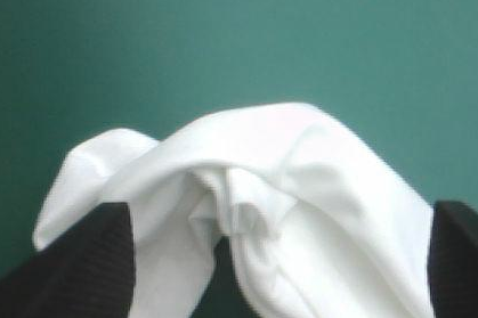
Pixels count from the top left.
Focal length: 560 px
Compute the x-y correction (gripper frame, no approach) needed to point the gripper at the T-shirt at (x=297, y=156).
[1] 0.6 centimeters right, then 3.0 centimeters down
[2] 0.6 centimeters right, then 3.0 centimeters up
[1]
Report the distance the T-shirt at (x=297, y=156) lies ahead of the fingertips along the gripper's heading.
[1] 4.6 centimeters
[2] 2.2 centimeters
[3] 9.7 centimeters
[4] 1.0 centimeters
[3]
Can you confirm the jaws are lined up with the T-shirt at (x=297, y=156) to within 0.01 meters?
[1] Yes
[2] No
[2]
